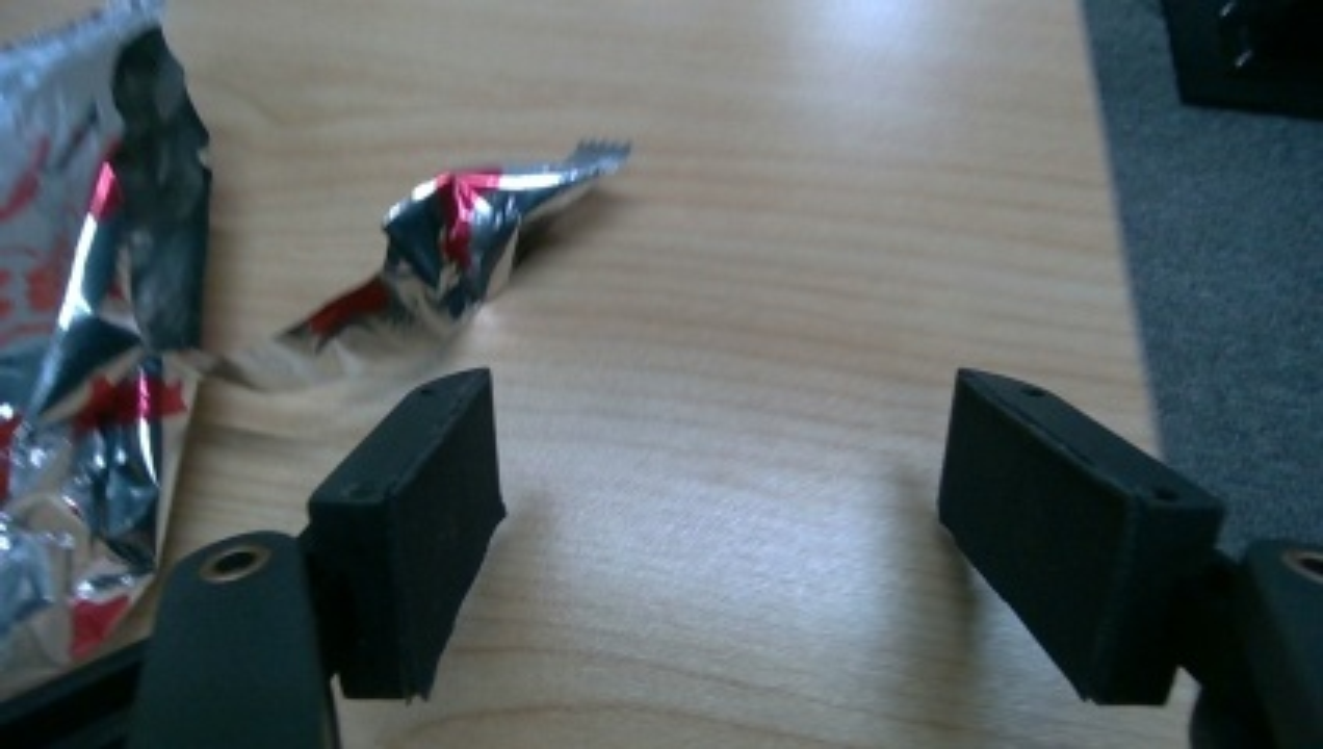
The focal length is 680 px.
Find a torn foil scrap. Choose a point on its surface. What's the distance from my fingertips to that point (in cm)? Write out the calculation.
Where the fingertips would meet: pixel (714, 413), depth ≈ 11.2 cm
Torn foil scrap: pixel (454, 226), depth ≈ 12.4 cm
Forward = object depth - fingertip depth = 12.4 - 11.2 = 1.2 cm
Right of the fingertips ≈ -4.7 cm
Down from the fingertips ≈ -3.4 cm
Straight-line distance = √(forward² + right² + down²) = √(1.2² + (-4.7)² + (-3.4)²) = 5.9 cm
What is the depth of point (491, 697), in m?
0.100
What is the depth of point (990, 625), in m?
0.102
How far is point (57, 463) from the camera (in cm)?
9.0
